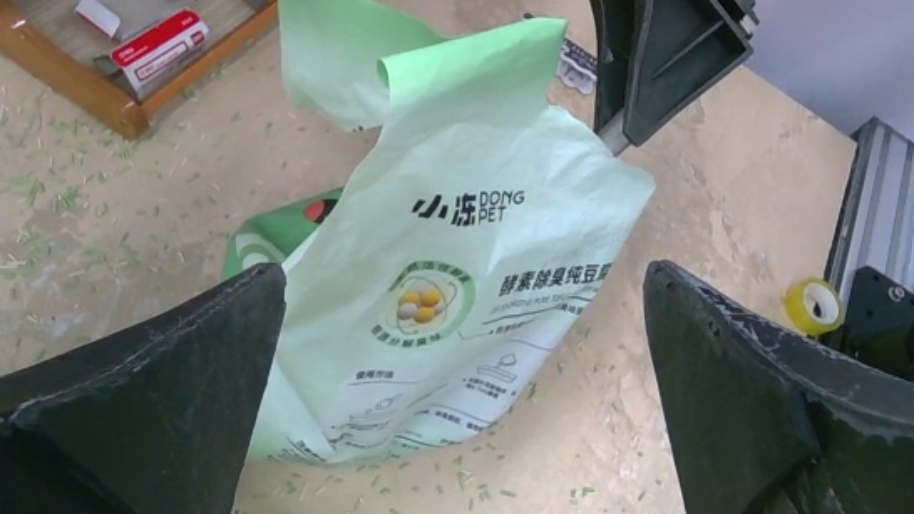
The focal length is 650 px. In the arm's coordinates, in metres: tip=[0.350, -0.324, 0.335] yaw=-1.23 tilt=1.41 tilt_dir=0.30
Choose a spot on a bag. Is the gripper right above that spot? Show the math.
Bag: at (441, 277)
Spot straight below the gripper: (359, 444)
Offset right in the image ≈ 0.018 m
Offset up in the image ≈ 0.052 m
Image right, in the arm's axes = (cos(yaw), sin(yaw)) = (cos(-1.23), sin(-1.23)) = (0.334, -0.942)
Image up, in the arm's axes = (-sin(yaw), cos(yaw)) = (0.942, 0.334)
Move = offset right × image right + offset up × image up = 0.018 × (0.334, -0.942) + 0.052 × (0.942, 0.334) = (0.055, 0.000) m
Target = tip + move = (0.350, -0.324) + (0.055, 0.000) = (0.405, -0.324) m
Length of the move = √(0.055² + 0.000²) = 0.055 m
Lined up (within 0.02 m)? 0.055 ≥ 0.02, so no
